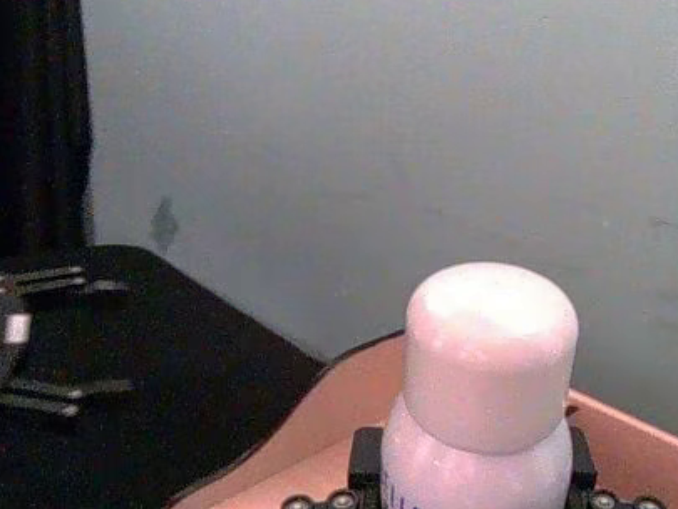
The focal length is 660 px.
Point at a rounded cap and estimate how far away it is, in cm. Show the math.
Location: (493, 330)
Edge pixels: (487, 453), (493, 263)
Size in the image = √((493 − 487)² + (453 − 263)²) = 190 px
Physical size ≈ 3.6 cm
Depth = focal length × physical size / size in the image = 660 × 3.6 / 190 = 12.5 cm
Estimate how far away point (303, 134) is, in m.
0.603
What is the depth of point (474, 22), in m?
0.457
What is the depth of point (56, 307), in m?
0.385
